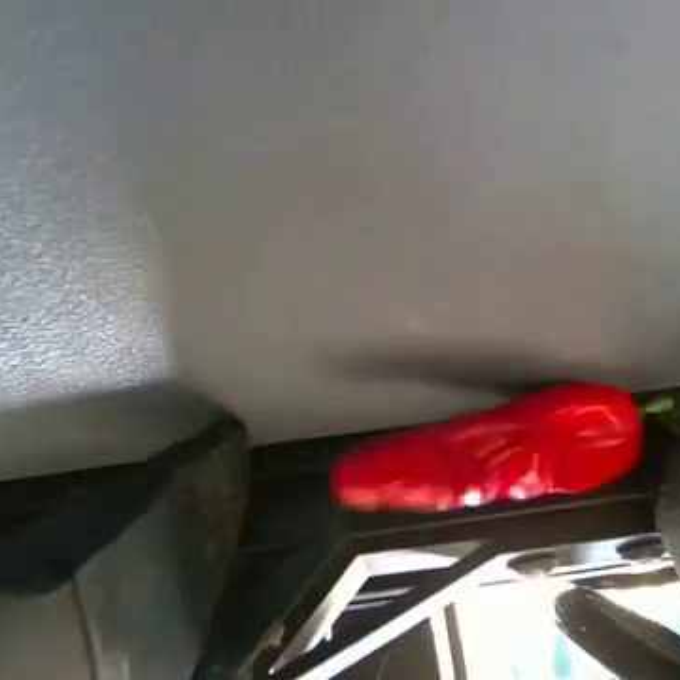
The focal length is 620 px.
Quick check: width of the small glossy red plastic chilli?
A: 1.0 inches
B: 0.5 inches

B

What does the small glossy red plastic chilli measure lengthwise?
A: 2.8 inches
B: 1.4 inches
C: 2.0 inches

C

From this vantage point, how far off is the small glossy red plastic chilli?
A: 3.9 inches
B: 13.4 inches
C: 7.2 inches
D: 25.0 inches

A

